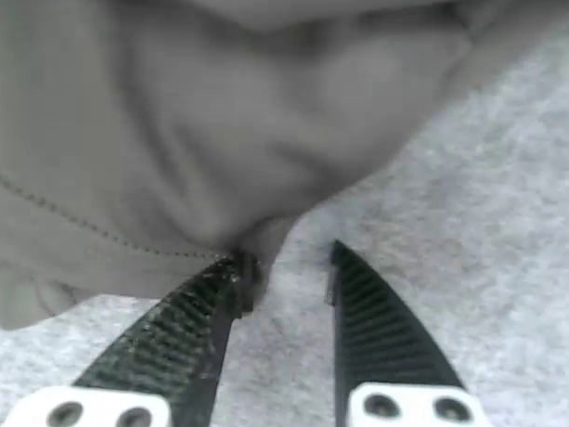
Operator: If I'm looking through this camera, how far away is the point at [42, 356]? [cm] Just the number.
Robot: 13.6
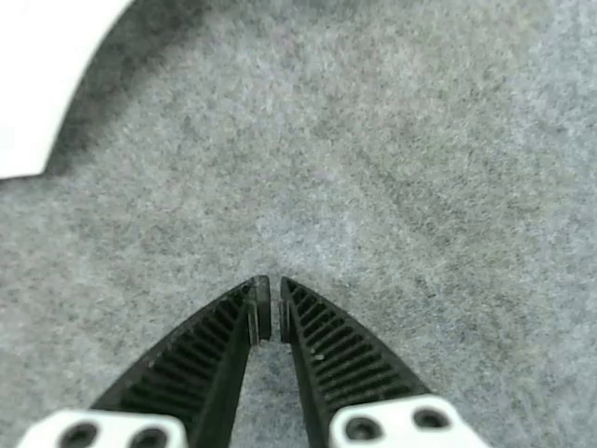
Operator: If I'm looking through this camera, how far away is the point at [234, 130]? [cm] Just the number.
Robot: 12.7
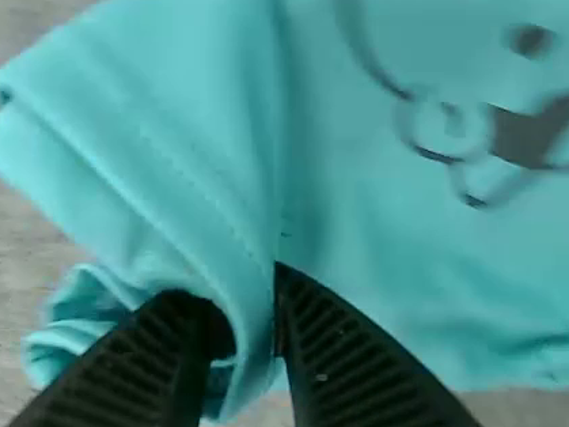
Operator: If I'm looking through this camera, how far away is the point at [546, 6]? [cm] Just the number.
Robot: 14.2
